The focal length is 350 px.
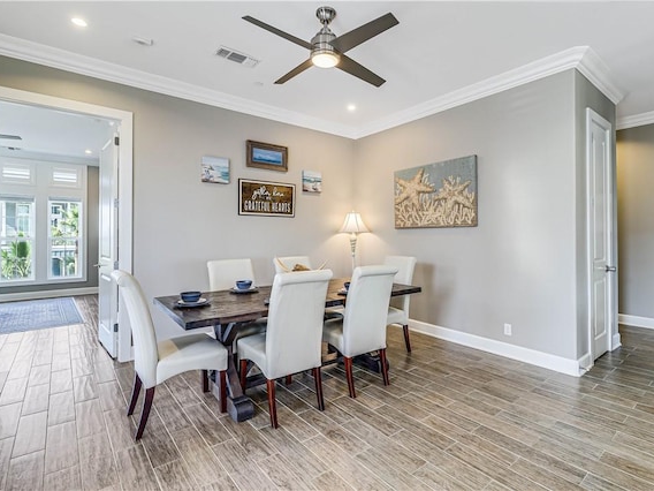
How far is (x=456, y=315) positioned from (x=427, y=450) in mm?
2255

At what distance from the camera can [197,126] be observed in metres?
4.01

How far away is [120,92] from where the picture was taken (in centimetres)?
354

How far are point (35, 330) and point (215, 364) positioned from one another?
4.00 meters

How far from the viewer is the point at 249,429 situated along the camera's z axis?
2.31 m

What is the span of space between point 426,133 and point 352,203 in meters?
1.58

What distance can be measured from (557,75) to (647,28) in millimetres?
646

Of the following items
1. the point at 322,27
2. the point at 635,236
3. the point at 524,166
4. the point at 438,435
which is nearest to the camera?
the point at 438,435

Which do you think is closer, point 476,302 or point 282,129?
point 476,302

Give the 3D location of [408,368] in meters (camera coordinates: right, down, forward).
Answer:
(0.78, 1.17, 3.29)

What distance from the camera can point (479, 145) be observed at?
379cm

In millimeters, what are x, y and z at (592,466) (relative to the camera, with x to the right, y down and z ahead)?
(1457, 1209, 1838)

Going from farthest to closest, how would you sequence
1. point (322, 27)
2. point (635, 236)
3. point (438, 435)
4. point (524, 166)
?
1. point (635, 236)
2. point (524, 166)
3. point (322, 27)
4. point (438, 435)

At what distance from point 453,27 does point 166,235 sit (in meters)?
3.34

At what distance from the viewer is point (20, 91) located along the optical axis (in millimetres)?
3088

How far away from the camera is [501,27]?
2.66 m

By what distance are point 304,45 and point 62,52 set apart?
233 centimetres

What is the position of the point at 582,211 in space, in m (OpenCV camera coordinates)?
(2.36, -0.31, 3.10)

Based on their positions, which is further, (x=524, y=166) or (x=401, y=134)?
(x=401, y=134)

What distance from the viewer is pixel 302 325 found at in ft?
7.92

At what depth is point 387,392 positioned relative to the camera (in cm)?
280

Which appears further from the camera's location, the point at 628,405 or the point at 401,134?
the point at 401,134

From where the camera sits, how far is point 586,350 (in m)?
3.18
